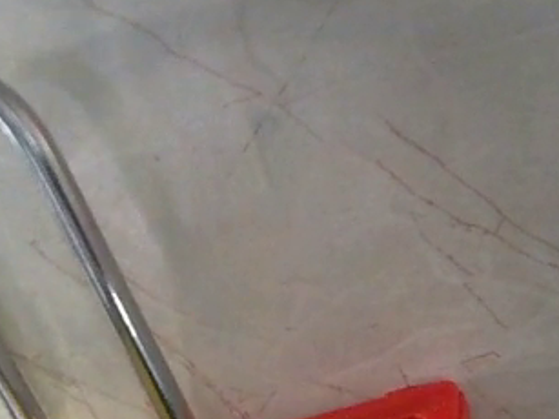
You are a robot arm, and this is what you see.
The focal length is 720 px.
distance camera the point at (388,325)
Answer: 3.5 in
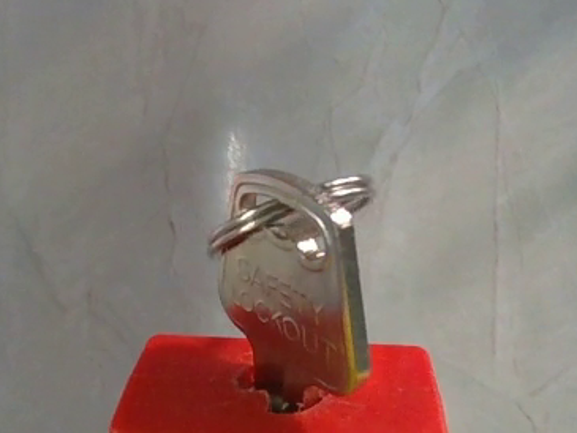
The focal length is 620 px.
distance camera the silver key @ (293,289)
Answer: 2.8 in
